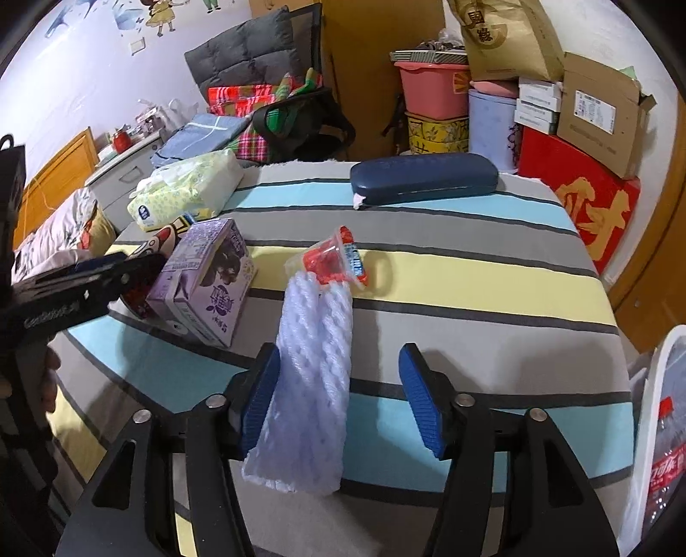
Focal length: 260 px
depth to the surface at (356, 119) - 0.763 m
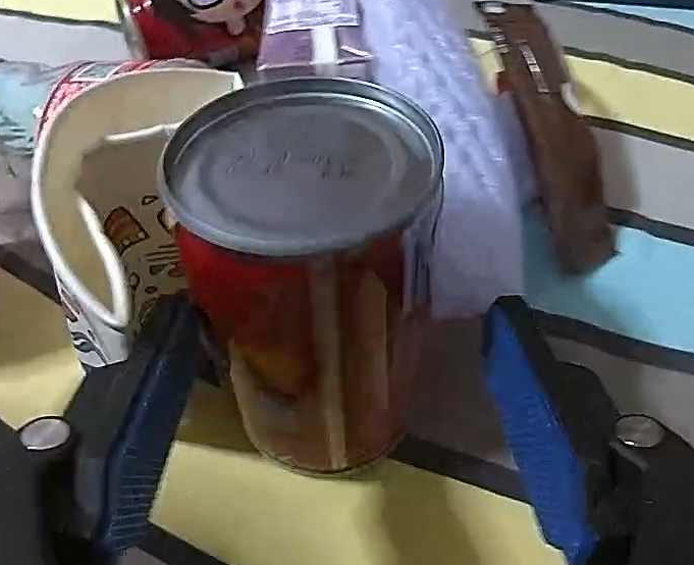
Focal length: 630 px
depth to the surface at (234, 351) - 0.115 m
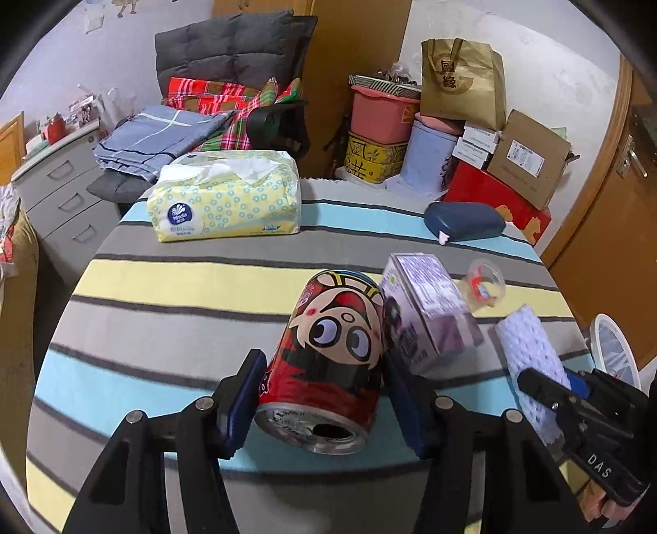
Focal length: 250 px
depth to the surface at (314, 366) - 0.087 m
